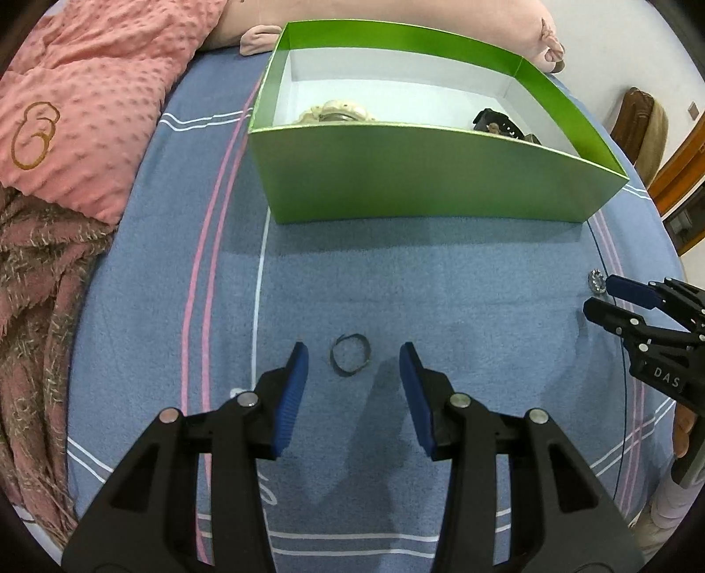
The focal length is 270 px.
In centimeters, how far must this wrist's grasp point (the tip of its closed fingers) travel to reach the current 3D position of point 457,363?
5.8

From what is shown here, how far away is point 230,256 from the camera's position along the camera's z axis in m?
0.150

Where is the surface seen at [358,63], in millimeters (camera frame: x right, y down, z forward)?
(6, -228, 217)

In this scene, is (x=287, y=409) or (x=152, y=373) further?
(x=152, y=373)

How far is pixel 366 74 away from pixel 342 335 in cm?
26.7

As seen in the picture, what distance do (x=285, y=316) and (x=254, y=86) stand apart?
0.853 feet

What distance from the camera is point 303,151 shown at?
4.25 inches

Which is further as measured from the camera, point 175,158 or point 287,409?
point 175,158

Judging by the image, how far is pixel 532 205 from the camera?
0.522 feet

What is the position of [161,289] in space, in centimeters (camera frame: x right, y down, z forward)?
(-11.9, 0.6, 13.9)

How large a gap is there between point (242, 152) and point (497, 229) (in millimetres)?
201

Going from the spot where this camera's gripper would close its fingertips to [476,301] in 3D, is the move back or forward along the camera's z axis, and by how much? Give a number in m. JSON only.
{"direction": "forward", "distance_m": 0.019}

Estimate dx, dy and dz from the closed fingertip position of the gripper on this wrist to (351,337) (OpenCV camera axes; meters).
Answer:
(0.000, -0.006, 0.007)

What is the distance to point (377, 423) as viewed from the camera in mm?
122

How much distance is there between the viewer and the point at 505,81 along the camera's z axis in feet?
0.748

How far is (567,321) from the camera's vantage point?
14.8 centimetres

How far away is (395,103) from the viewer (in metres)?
0.218

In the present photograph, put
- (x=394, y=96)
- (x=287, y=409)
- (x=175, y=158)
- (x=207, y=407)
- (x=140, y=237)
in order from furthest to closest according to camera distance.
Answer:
1. (x=394, y=96)
2. (x=175, y=158)
3. (x=140, y=237)
4. (x=207, y=407)
5. (x=287, y=409)

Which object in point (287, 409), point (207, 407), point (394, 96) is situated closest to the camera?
point (287, 409)

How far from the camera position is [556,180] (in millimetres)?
130

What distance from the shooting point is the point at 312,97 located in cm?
21.5

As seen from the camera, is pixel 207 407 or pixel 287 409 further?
pixel 207 407

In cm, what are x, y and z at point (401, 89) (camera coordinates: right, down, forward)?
(5.1, -20.2, 23.1)

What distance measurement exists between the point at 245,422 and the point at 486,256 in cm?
16.2

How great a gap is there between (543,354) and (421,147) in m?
0.145

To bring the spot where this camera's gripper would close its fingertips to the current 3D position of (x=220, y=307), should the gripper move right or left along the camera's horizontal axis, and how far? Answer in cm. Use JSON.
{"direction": "left", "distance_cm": 7.4}

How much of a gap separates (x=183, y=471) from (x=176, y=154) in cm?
23.6
